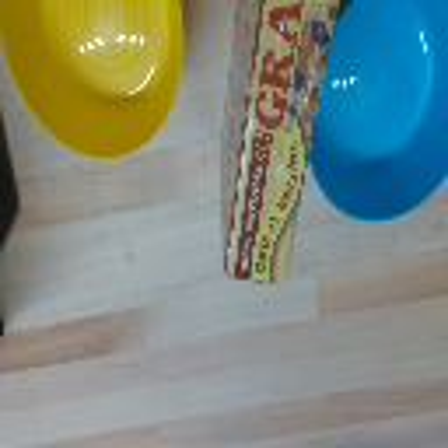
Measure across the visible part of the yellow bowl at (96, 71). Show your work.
Actual size ≈ 11.3 cm
Opposite edges: (15, 78), (180, 78)
Size in pixels = 180 - 15 = 165 px
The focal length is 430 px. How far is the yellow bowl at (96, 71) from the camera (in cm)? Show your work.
Distance = focal length · actual size / size in pixels = 430 · 11.3 / 165 = 29.4 cm
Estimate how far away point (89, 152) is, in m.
0.313
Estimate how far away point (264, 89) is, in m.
0.208
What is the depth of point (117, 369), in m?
0.426
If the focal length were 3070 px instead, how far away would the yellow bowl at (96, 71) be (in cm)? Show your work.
Distance = focal length · actual size / size in pixels = 3070 · 11.3 / 165 = 210.2 cm
